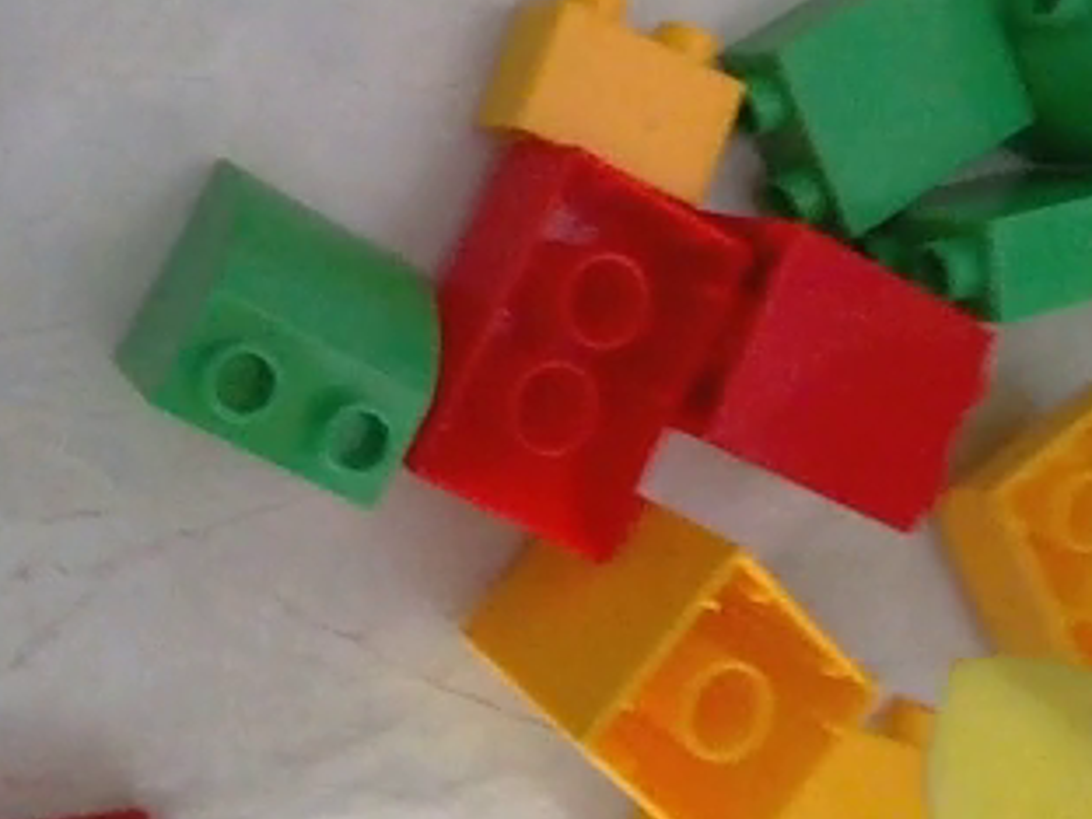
### In this photo, with respect to the green brick at <285, 334>, does the green lego at <883, 85> appear left or right?
right

### Is the green brick at <285, 334> over 1 inch across? Answer yes or no.
yes

### As seen in the frame, should the green lego at <883, 85> be carried up or down to reach the green brick at <285, 334>?
down

